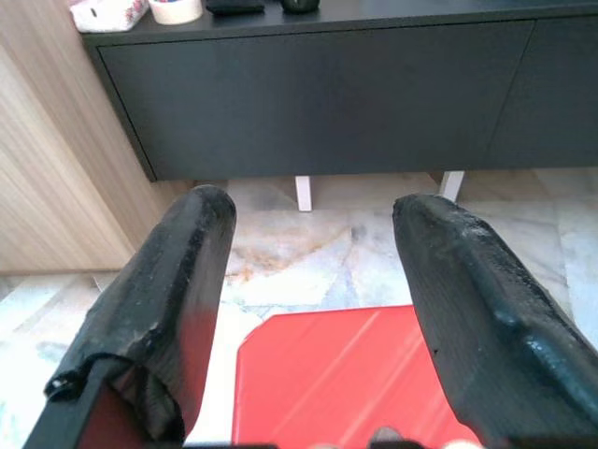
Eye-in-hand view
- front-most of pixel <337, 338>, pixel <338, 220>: pixel <337, 338>
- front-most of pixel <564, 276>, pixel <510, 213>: pixel <564, 276>
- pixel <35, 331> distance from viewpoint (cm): 88.3
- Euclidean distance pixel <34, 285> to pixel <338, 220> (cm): 82.1
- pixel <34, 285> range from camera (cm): 97.3
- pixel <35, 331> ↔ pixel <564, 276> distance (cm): 125.1
